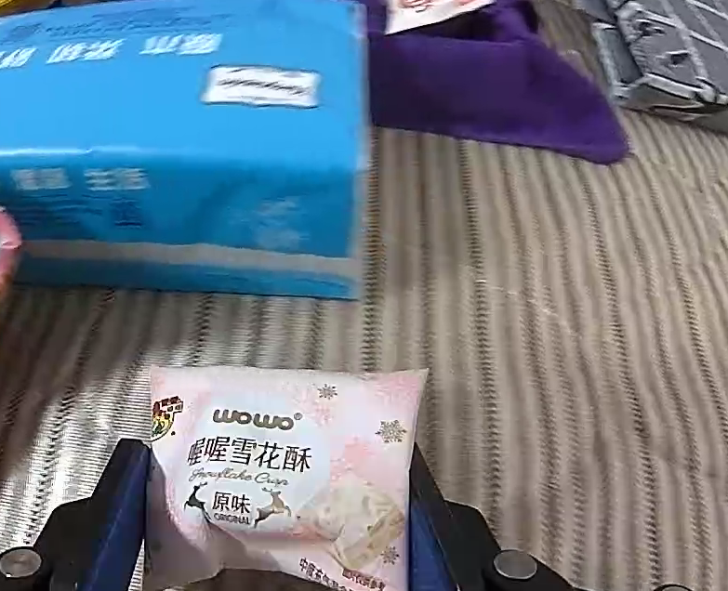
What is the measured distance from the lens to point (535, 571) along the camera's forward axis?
7.8 cm

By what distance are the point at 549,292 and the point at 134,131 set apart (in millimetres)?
128

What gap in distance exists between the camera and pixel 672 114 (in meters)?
0.232

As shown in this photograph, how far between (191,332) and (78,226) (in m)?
0.043

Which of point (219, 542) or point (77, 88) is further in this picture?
point (77, 88)

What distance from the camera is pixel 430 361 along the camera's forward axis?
6.16 inches

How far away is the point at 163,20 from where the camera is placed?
14.6 cm

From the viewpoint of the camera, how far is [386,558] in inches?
3.57

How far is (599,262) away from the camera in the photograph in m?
0.184

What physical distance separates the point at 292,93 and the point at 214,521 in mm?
95

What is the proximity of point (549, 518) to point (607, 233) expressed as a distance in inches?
4.12

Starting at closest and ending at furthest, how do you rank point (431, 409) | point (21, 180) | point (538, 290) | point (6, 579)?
1. point (6, 579)
2. point (21, 180)
3. point (431, 409)
4. point (538, 290)

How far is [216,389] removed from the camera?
0.111m

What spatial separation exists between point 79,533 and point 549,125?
0.677 feet

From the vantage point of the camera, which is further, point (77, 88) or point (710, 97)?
point (710, 97)

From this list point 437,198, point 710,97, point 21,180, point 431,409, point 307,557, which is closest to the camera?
point 307,557

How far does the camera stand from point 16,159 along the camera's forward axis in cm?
11.6

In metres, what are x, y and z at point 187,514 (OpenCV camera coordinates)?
(-0.031, 0.040, 0.094)

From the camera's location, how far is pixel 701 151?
0.232 meters

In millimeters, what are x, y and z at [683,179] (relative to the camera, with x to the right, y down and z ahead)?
(142, -50, 220)

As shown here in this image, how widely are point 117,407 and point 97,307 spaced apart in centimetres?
3.5

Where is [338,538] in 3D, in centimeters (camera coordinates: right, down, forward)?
(-0.3, 4.1, 9.0)

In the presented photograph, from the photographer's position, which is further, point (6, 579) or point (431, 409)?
point (431, 409)
